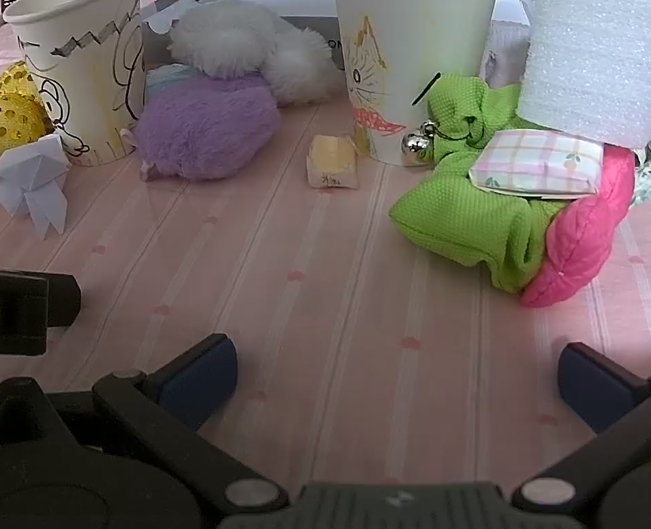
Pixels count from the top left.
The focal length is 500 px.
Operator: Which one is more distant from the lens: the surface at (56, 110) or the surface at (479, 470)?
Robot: The surface at (56, 110)
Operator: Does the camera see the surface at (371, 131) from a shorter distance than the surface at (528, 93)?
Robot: No
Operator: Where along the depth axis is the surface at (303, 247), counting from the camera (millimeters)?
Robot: About 193 mm
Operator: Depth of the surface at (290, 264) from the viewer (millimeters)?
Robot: About 187 mm
